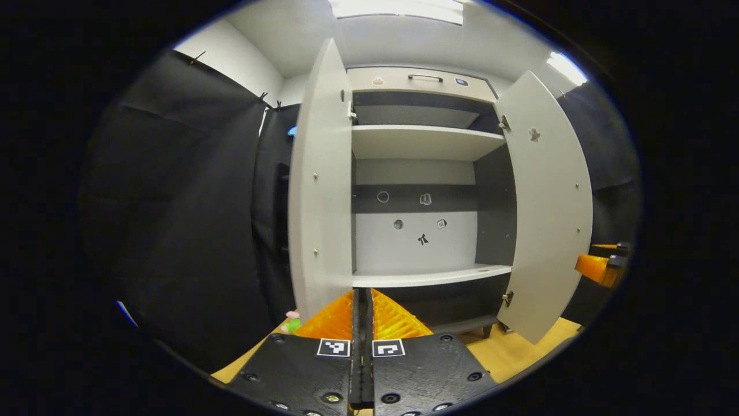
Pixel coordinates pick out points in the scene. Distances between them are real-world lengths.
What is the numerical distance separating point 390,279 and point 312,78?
46.5 cm

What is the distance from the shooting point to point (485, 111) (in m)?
0.43

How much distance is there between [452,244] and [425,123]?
1.727 feet

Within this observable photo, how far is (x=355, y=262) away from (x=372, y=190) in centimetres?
30.9

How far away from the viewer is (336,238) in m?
0.28

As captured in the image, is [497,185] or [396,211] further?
[396,211]

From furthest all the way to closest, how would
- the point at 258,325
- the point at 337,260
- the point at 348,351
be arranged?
the point at 258,325 > the point at 337,260 > the point at 348,351

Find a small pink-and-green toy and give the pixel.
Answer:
(293,322)

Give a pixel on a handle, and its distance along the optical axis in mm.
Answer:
[425, 77], 396 mm

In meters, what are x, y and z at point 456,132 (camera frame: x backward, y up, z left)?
(-0.394, 0.227, -0.224)

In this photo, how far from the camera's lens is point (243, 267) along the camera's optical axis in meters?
0.68

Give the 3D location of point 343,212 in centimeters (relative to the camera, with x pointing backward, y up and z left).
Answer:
(-32.8, -0.2, 4.5)

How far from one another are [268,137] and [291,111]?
237mm

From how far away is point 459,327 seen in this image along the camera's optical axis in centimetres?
41.7

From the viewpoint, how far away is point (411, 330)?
79mm

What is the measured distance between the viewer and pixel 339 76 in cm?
26.0

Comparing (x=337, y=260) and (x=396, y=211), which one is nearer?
(x=337, y=260)

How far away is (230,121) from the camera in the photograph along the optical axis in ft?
1.95

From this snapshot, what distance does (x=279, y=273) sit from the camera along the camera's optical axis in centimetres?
78.9

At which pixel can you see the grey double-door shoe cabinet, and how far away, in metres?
(424, 142), 0.477 metres
